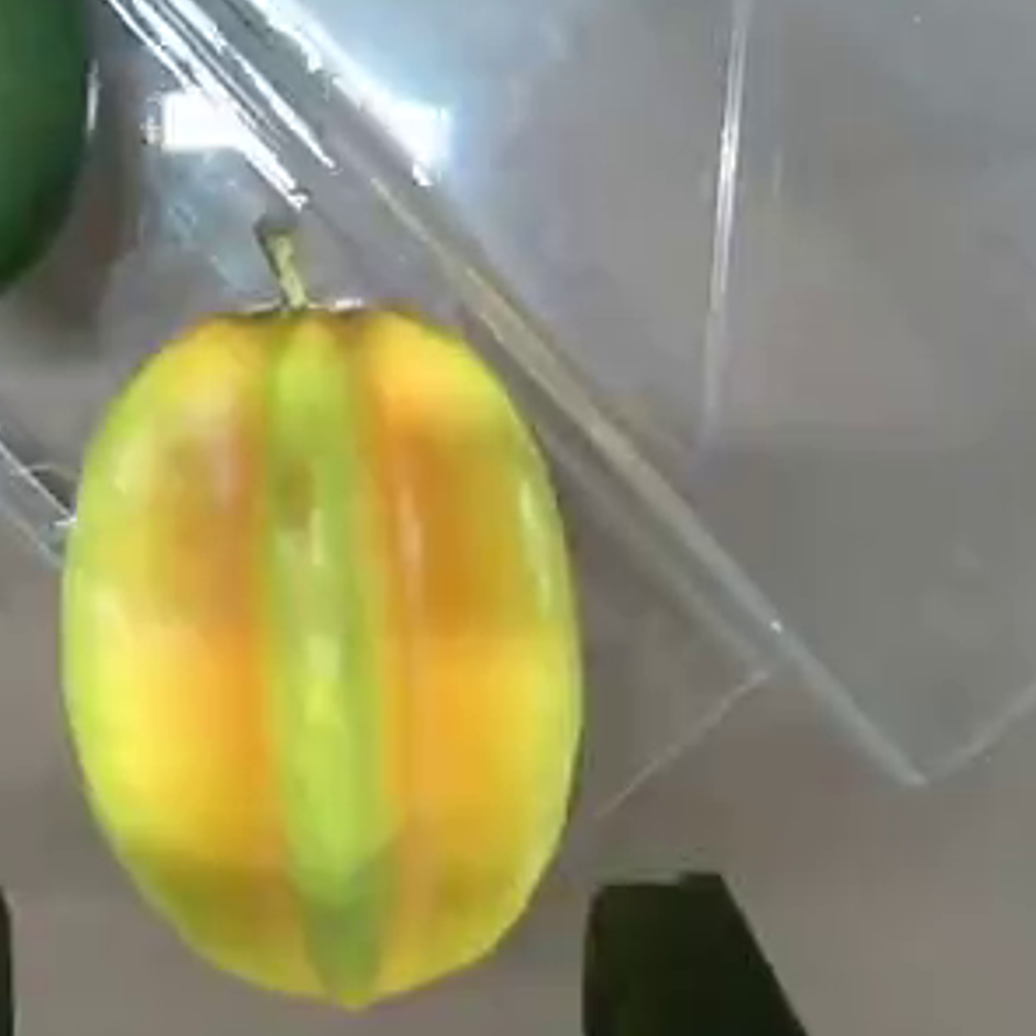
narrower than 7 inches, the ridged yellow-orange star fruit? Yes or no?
Yes
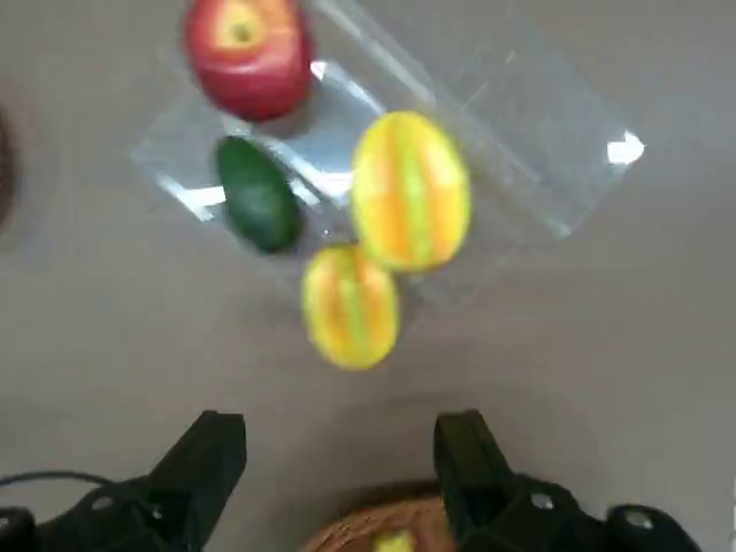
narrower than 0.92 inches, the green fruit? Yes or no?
No
